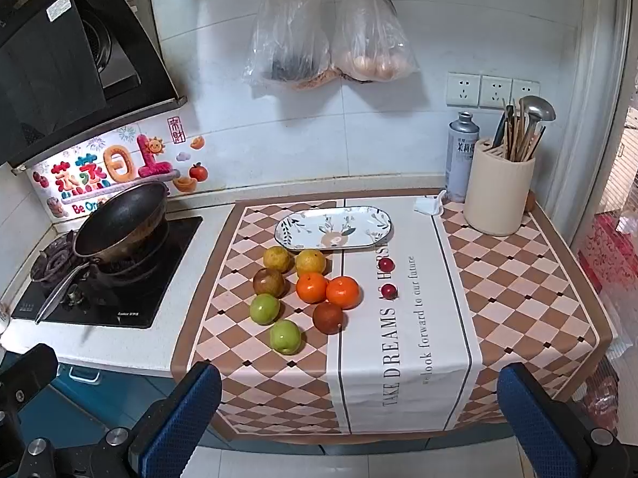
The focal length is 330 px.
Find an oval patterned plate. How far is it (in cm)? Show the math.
Location: (326, 227)
Edges: (274, 231), (391, 225)
Size in pixels = sqrt((391 - 274)^2 + (231 - 225)^2) = 117 px
Physical size: about 28.3 cm
Distance = focal length * physical size / size in pixels = 330 * 28.3 / 117 = 79.8 cm
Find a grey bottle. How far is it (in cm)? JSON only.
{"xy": [463, 132], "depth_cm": 74.2}
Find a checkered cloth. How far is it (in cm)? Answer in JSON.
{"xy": [529, 318], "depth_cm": 59.2}
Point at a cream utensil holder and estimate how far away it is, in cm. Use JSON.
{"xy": [500, 184], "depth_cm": 67.6}
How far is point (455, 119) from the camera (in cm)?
79.5
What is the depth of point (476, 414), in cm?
67.4
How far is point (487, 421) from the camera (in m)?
0.711
